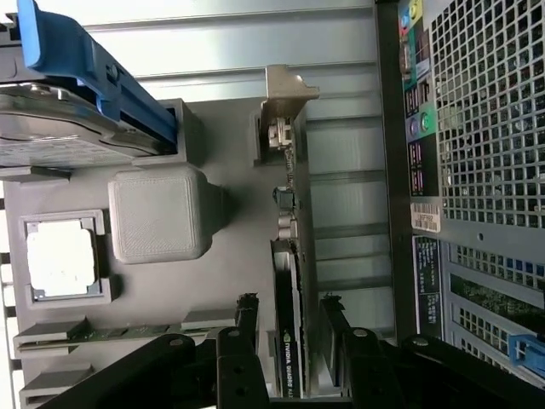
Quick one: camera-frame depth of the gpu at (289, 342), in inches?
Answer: 6.6
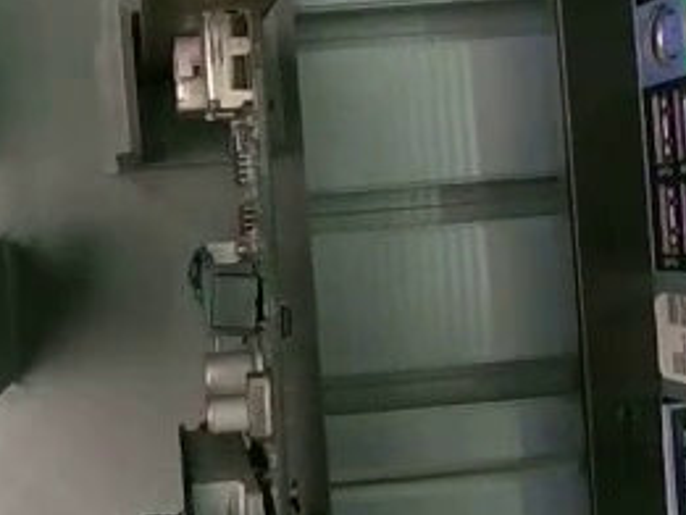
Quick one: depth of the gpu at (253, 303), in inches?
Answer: 5.9
